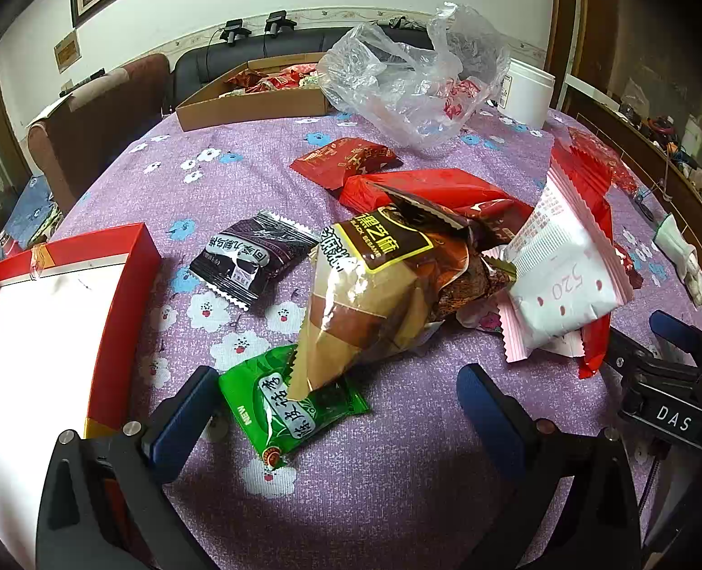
| z offset pixel 256,64 from pixel 328,463 (m) | 0.329 |
| nearer item, pixel 326,478 vs pixel 434,179 | pixel 326,478 |
| far object pixel 229,480 vs pixel 512,230 | pixel 512,230 |
